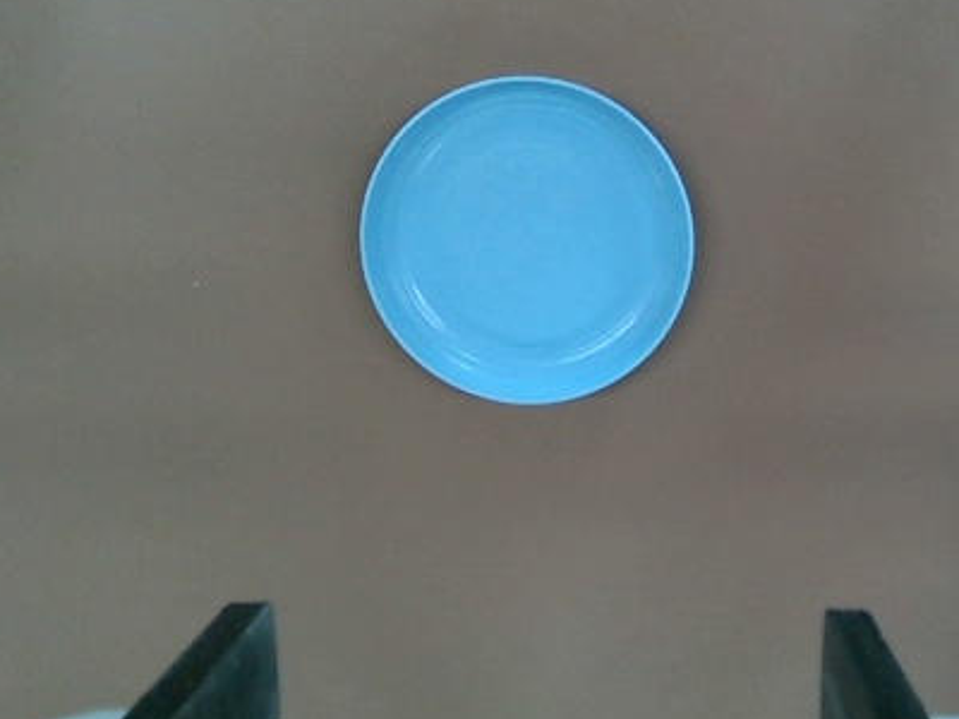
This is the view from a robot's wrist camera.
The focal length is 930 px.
Teleop check — nudging the hand 270 mm forward, would it still be short of the blue plate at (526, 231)? Yes or no?

yes

Is the gripper lined up with the blue plate to within 47 mm? Yes or no?

no

